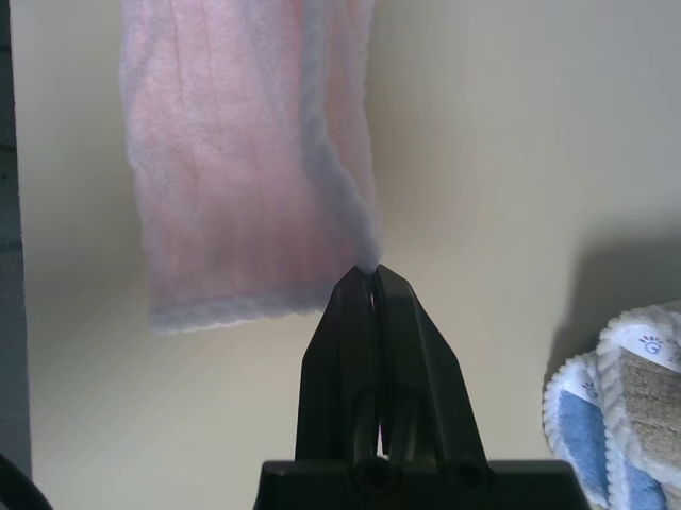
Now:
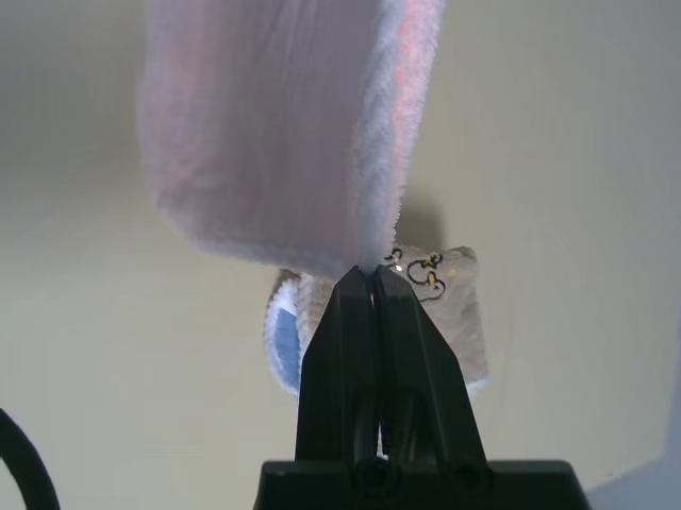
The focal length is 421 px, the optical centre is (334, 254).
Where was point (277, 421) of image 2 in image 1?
out of view
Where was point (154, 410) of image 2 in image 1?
out of view
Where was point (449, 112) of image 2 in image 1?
out of view
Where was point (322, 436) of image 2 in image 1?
on the gripper
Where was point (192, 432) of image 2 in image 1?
out of view
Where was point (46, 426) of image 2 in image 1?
out of view
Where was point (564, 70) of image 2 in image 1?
out of view
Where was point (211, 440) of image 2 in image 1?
out of view
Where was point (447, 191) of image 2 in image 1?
out of view
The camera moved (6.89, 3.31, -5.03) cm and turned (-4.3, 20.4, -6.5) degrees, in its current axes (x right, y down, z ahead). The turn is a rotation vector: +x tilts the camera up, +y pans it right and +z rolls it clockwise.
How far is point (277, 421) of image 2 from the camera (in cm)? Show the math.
Match in image 1: out of view, so can't triangulate
Depth ≈ 34.5 cm
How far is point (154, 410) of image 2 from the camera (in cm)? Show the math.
Match in image 1: out of view, so can't triangulate
Depth ≈ 29.6 cm
